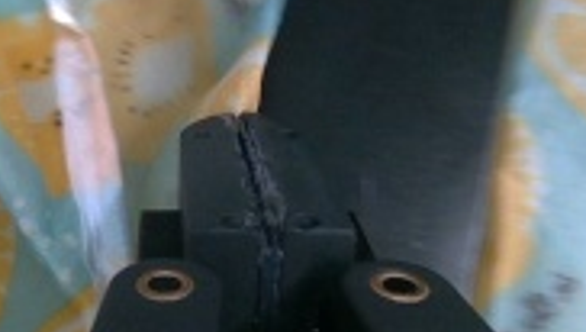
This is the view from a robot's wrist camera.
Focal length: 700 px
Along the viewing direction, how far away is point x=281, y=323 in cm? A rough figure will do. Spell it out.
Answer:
eight centimetres
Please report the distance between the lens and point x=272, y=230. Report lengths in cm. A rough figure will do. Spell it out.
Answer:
eight centimetres
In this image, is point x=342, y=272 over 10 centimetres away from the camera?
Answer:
nope
